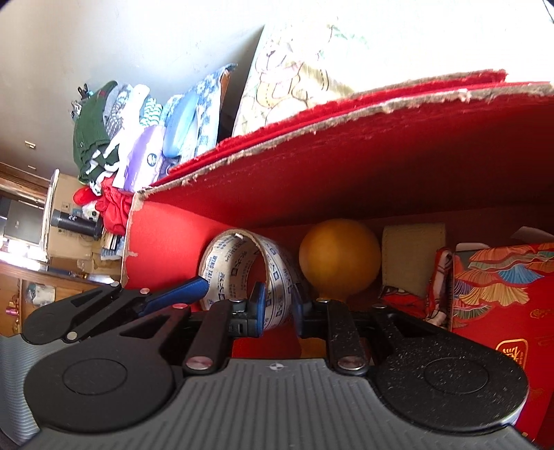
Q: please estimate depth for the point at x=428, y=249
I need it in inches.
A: Around 4.6 inches.
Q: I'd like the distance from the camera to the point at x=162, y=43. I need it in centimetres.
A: Roughly 41.7 centimetres.
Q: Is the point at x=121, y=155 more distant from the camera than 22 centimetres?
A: yes
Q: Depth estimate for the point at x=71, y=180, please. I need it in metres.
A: Its depth is about 0.725 metres.
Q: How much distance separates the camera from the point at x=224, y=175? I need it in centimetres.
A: It's 12.2 centimetres away.
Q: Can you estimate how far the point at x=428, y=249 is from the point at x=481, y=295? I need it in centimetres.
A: About 3.9 centimetres apart.
